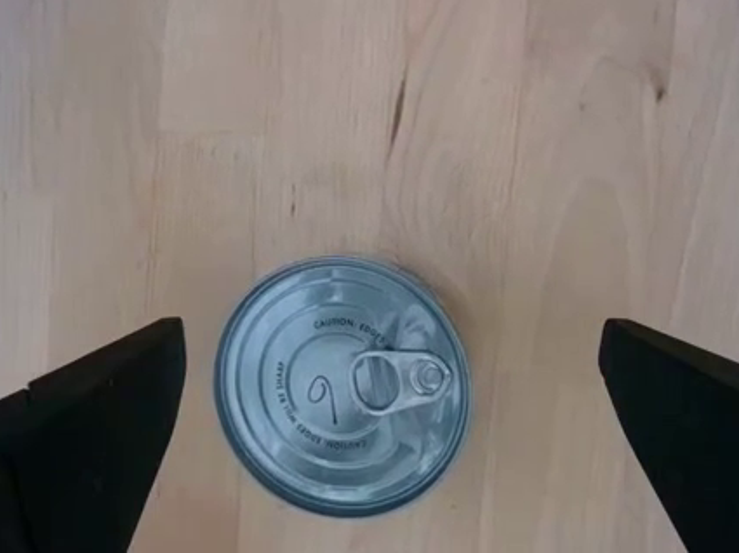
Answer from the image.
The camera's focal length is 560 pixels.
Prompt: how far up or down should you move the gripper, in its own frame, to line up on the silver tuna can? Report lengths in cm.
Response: Down: 4.1cm

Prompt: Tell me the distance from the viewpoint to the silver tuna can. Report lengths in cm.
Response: About 17.7cm

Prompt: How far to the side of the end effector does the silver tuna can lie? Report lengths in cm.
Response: Left: 0.8cm

